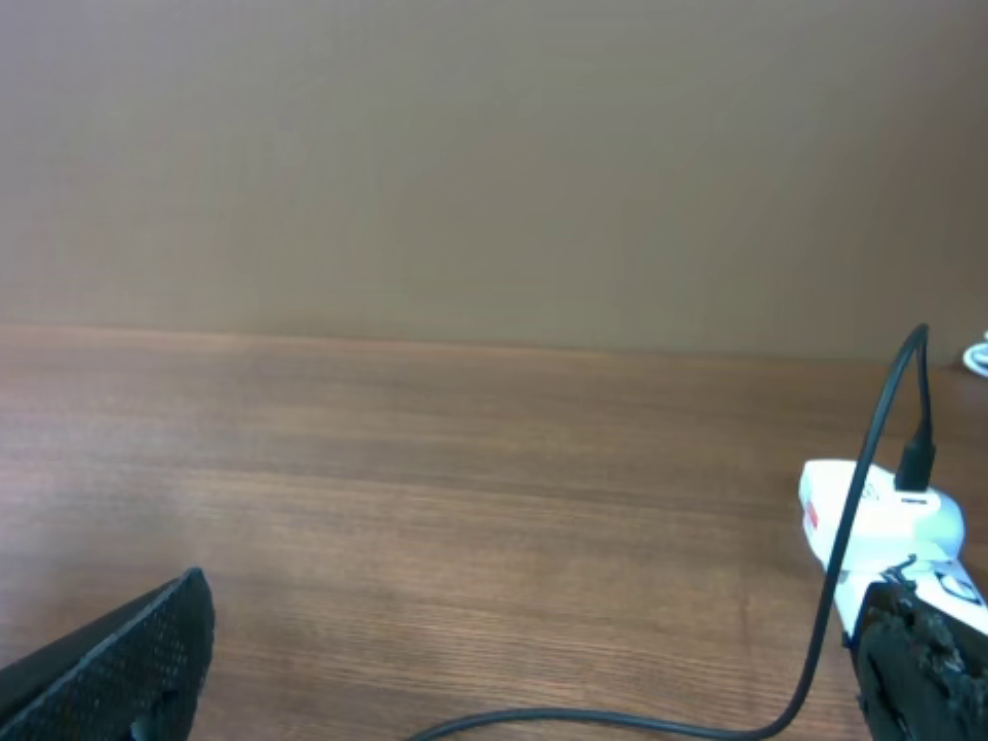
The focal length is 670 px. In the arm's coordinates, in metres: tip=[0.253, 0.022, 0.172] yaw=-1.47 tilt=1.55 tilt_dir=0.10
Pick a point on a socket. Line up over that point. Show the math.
Socket: pixel (871, 523)
Where the gripper would land: below the image
Error right in the image ≈ 0.163 m
Error up in the image ≈ 0.191 m
Image right, in the arm's axes = (cos(yaw), sin(yaw)) = (cos(-1.47), sin(-1.47)) = (0.101, -0.995)
Image up, in the arm's axes = (-sin(yaw), cos(yaw)) = (0.995, 0.101)
Move = error right × image right + error up × image up = 0.163 × (0.101, -0.995) + 0.191 × (0.995, 0.101) = (0.207, -0.143) m
Target = tip + move = (0.253, 0.022) + (0.207, -0.143) = (0.460, -0.121) m
Length of the move = √(0.207² + (-0.143)²) = 0.252 m
Lined up before the move (within 0.02 m)? 0.252 ≥ 0.02, so no
